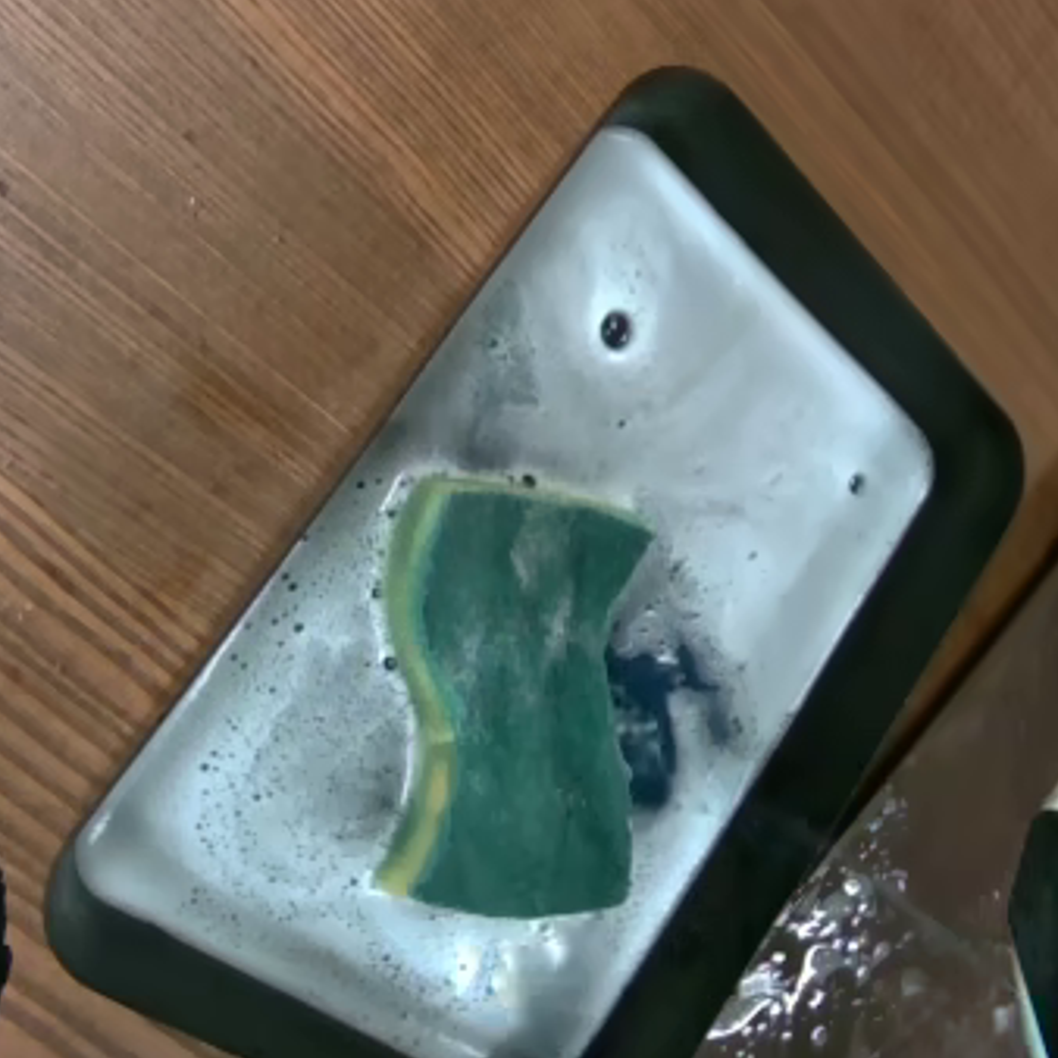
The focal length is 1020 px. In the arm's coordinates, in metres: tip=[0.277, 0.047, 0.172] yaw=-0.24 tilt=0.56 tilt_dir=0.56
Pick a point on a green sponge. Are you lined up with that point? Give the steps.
Green sponge: at (511, 555)
Where the gripper would land: (222, 593)
Gap right in the picture: about 0.068 m
Gap up in the picture: about 0.011 m
Picture right, in the arm's axes = (cos(yaw), sin(yaw)) = (cos(-0.24), sin(-0.24)) = (0.971, -0.238)
Picture up, in the arm's axes = (-sin(yaw), cos(yaw)) = (0.238, 0.971)
Move = gap right * picture right + gap up * picture up = 0.068 * (0.971, -0.238) + 0.011 * (0.238, 0.971) = (0.069, -0.006) m
Target = tip + move = (0.277, 0.047) + (0.069, -0.006) = (0.346, 0.041) m
Distance to move = sqrt(0.069^2 + (-0.006)^2) = 0.069 m
Lined up (within 0.02 m)? 0.069 >= 0.02, so no
